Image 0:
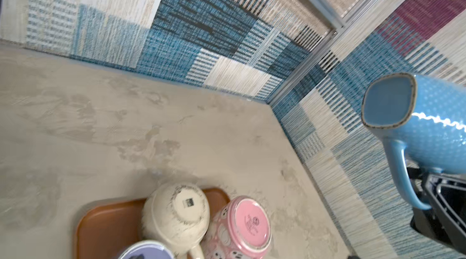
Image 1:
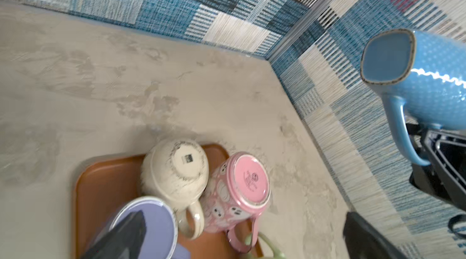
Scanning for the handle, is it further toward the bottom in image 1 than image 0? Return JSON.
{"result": "no"}
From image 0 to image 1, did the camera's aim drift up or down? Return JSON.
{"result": "down"}
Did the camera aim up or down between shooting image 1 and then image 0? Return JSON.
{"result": "up"}
